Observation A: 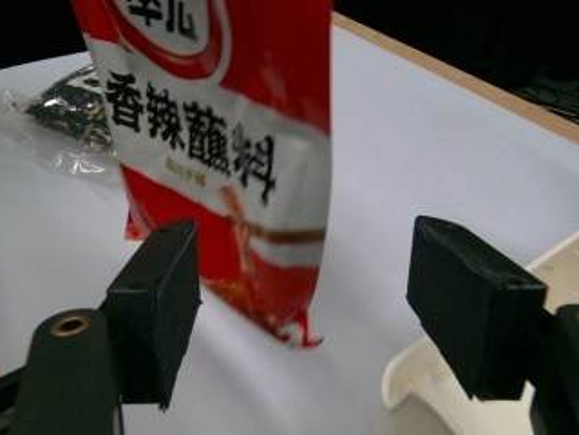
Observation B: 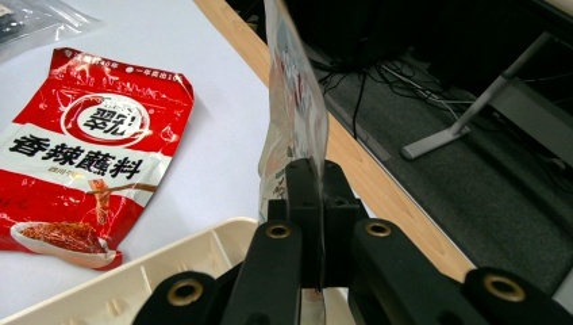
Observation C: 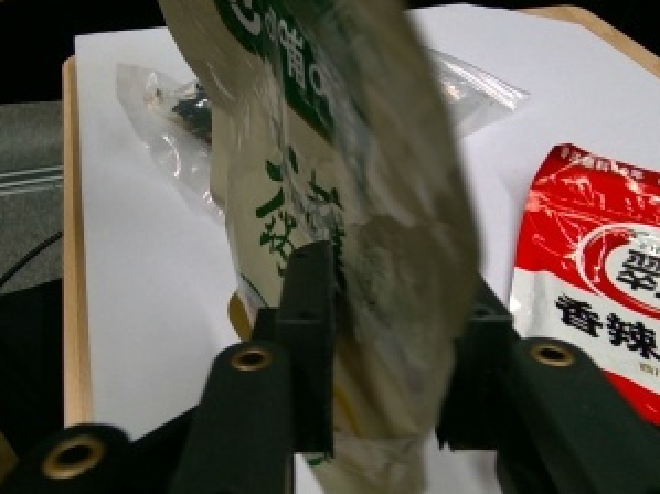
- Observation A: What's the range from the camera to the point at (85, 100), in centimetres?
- 37.3 centimetres
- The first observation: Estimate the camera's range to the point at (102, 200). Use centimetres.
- 31.6 centimetres
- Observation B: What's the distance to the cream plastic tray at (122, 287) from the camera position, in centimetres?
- 19.6 centimetres
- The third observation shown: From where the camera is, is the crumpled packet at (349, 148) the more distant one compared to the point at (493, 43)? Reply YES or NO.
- NO
